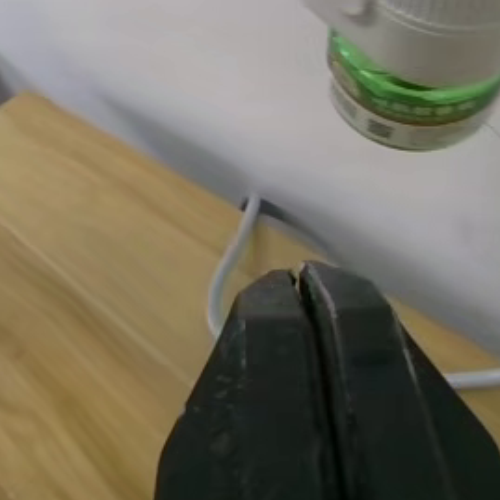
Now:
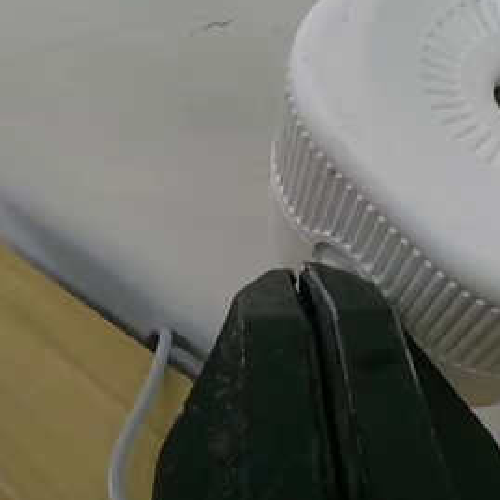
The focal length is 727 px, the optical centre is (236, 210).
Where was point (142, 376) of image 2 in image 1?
[233, 232]
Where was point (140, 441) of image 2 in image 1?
[234, 281]
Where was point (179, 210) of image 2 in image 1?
[258, 74]
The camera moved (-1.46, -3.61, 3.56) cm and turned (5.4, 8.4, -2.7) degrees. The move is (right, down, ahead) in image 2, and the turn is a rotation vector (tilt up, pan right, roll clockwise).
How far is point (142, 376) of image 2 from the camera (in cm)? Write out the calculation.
In image 1: (233, 232)
Lens distortion: small
Without the rotation = (233, 232) rotated by (-5.4, -8.4, 2.7) degrees = (122, 299)
Parallax in y = 299 - 376 = -77 px
Pixels from centre = 299 - 210 = 89 px
Depth = (focal length * move down - pixels from centre * move ahead) / parallax = (727 * (-3.61) - 89 * 3.56) / (-77) = (-2624.47 - 316.84) / (-77) = -2941.31 / (-77) = 38.2 cm
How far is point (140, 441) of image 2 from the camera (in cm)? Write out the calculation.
In image 1: (234, 281)
Lens distortion: small
Without the rotation = (234, 281) rotated by (-5.4, -8.4, 2.7) degrees = (121, 350)
Parallax in y = 350 - 441 = -91 px
Pixels from centre = 350 - 210 = 140 px
Depth = (focal length * move down - pixels from centre * move ahead) / parallax = (727 * (-3.61) - 140 * 3.56) / (-91) = (-2624.47 - 498.4) / (-91) = -3122.87 / (-91) = 34.3 cm
